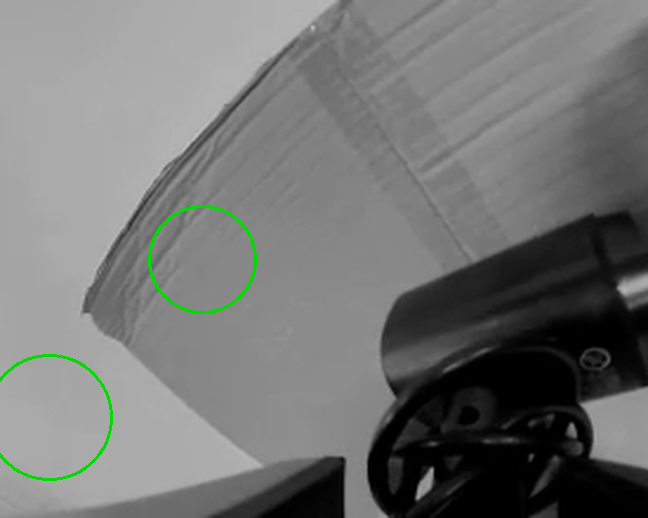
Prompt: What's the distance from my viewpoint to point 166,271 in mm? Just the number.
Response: 259

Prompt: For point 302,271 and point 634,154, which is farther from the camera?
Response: point 302,271

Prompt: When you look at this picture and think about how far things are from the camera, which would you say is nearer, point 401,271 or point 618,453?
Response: point 618,453

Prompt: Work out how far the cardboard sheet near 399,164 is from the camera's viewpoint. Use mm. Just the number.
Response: 162

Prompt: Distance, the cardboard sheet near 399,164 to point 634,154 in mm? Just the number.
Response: 111

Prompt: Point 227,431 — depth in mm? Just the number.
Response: 332

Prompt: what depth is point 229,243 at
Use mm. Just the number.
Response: 224

